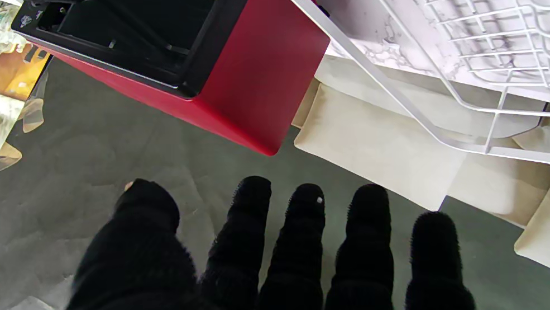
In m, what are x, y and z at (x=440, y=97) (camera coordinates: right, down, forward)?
(0.297, -0.103, 0.543)

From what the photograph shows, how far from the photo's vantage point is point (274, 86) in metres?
0.333

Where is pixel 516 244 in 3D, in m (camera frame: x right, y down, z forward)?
(0.379, 0.140, 0.467)

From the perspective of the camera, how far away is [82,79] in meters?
0.866

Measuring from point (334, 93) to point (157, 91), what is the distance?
441 mm

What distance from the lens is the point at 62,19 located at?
0.376 m

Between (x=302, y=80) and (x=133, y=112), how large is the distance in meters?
0.585

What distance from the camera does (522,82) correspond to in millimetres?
315

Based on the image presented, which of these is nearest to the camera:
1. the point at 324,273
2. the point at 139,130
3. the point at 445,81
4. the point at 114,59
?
the point at 114,59

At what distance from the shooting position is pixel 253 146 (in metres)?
0.369

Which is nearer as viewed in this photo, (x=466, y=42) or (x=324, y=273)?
(x=466, y=42)

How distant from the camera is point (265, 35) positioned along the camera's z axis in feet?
0.958

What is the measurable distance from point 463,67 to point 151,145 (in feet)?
2.223

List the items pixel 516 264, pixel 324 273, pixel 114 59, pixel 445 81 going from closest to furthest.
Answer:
pixel 114 59
pixel 445 81
pixel 516 264
pixel 324 273

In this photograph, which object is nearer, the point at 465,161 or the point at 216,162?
the point at 465,161

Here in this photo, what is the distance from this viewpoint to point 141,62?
0.268m

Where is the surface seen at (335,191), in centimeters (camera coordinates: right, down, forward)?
(12.3, 7.4, 61.5)

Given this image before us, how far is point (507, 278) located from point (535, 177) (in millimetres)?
167

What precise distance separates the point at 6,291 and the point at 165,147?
0.558 metres

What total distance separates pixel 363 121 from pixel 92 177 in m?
0.686

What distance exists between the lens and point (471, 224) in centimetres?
50.8

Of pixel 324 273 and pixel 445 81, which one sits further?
pixel 324 273

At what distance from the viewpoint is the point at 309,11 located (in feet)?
0.743
